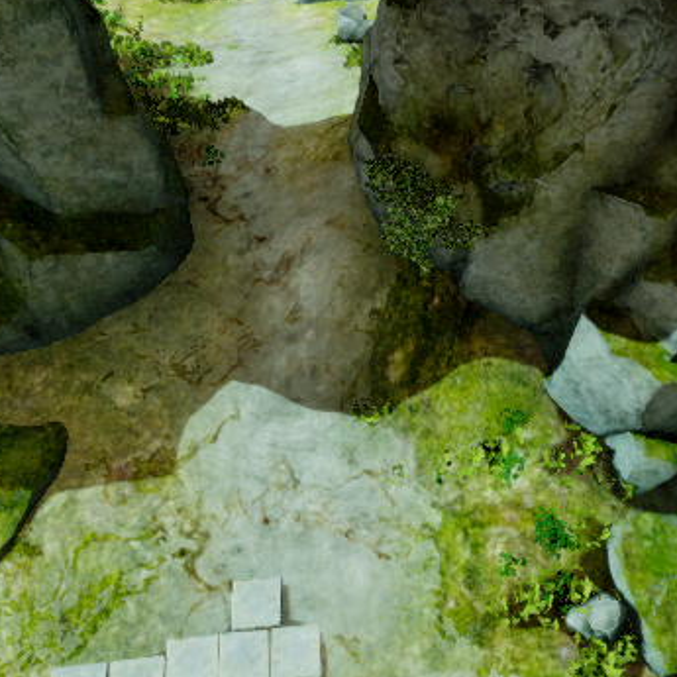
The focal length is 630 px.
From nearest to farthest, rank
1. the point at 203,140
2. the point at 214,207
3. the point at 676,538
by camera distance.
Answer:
1. the point at 676,538
2. the point at 214,207
3. the point at 203,140

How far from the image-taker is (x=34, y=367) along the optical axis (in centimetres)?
1305

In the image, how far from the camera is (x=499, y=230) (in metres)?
10.2

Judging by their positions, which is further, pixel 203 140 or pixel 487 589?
pixel 203 140

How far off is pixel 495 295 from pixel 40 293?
835 centimetres

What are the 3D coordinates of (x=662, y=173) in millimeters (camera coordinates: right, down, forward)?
(5068, -2578, 9142)

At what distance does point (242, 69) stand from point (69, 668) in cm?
1472

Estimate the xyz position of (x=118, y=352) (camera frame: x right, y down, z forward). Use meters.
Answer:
(-4.17, 0.29, 13.26)

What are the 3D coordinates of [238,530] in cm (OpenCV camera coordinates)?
(-168, 344, 1159)

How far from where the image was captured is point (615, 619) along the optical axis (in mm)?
9391

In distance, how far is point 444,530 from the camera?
37.3 feet

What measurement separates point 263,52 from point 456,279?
36.9 ft

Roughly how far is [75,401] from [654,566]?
36.0 feet

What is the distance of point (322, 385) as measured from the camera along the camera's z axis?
1275cm

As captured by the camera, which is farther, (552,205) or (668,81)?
(552,205)

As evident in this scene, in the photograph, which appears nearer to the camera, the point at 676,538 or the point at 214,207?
the point at 676,538

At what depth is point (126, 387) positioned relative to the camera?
42.3 feet

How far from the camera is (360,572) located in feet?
37.0

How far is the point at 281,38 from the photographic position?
19.8 meters

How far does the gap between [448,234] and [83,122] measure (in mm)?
6623

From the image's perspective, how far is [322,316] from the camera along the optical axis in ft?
41.8

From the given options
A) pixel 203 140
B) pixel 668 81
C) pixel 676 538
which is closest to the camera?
pixel 668 81

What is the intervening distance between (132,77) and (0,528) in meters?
11.7
